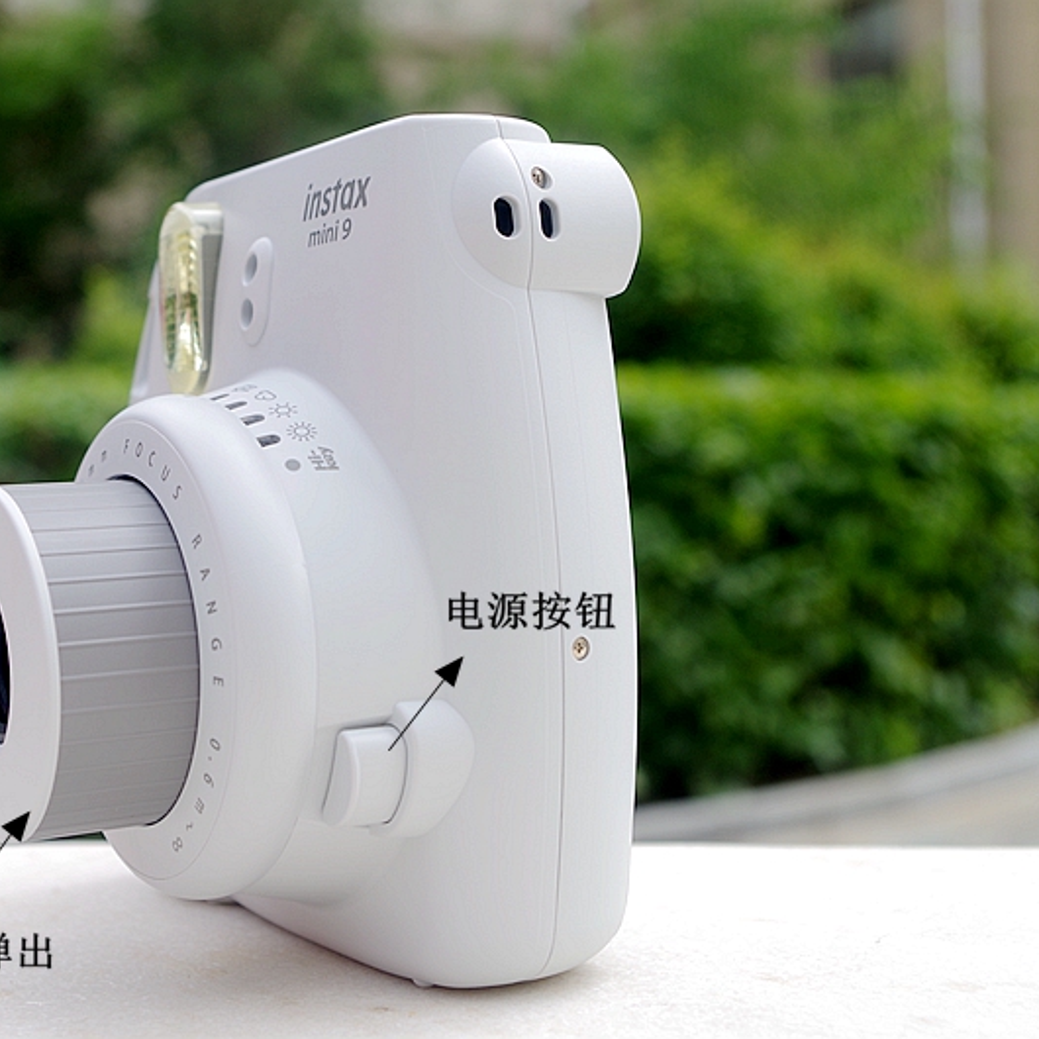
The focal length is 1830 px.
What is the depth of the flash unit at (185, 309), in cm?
29.7
